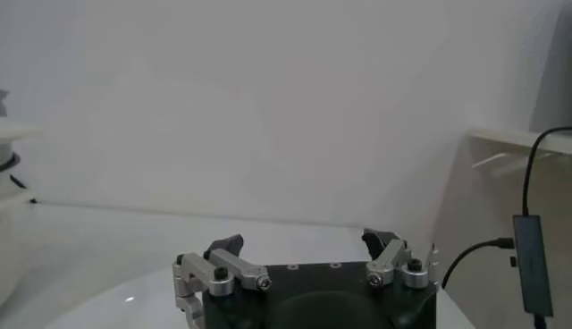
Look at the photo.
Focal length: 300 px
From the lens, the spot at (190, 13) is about 51.8 cm away.
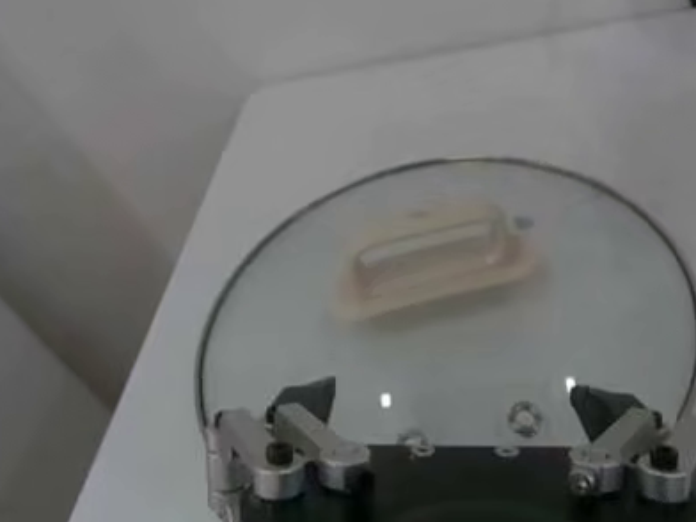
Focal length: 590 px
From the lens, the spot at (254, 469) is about 15.2 cm away.
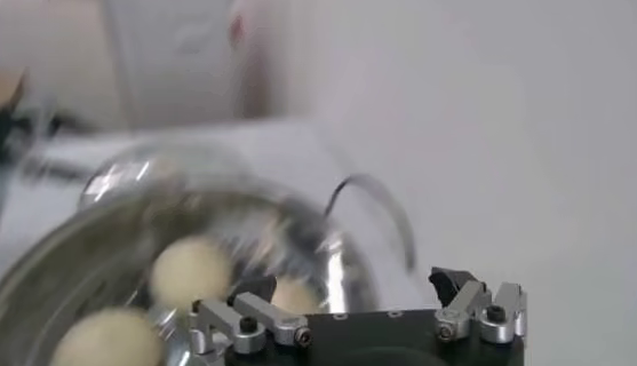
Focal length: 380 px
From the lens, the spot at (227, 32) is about 105.7 cm away.
